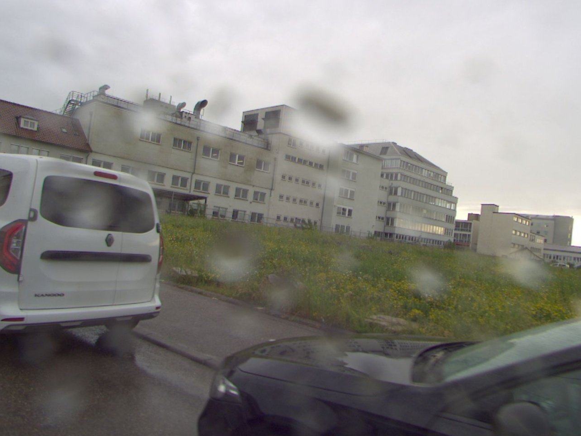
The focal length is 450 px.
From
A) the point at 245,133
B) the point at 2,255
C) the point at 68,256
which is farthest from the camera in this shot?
the point at 245,133

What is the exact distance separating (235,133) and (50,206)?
67.6 meters

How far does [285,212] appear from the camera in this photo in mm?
74720

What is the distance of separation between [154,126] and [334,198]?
112 feet

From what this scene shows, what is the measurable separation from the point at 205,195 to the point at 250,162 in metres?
9.21

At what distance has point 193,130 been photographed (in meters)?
62.0

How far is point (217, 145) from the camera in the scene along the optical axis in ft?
213

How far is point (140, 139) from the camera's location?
5712cm

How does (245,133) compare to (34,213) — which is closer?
(34,213)

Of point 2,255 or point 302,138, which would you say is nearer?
point 2,255

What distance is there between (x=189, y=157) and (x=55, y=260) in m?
59.7

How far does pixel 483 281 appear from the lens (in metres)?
12.3

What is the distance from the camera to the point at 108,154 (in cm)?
5456

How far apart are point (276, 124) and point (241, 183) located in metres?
12.6

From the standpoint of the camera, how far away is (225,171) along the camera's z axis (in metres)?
66.1

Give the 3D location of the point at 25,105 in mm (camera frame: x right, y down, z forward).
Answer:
(-31056, -12640, 53061)

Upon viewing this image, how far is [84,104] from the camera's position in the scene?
57.5 m

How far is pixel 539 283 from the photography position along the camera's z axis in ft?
46.4

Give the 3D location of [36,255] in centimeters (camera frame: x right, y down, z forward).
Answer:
(-218, 31, 388)

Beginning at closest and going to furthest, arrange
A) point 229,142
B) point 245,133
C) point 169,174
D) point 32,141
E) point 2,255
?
point 2,255 < point 32,141 < point 169,174 < point 229,142 < point 245,133

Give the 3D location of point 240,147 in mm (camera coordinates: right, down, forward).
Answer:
(-7604, -10176, 67579)

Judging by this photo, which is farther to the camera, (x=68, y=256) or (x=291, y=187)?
(x=291, y=187)

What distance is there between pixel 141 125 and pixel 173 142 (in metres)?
4.71
